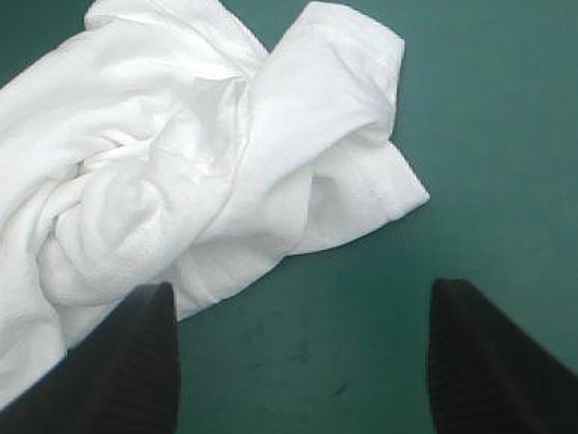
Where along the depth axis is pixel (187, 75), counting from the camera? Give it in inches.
12.8 inches

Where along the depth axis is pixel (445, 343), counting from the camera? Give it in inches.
4.3 inches

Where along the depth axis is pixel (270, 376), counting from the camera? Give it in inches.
13.5 inches

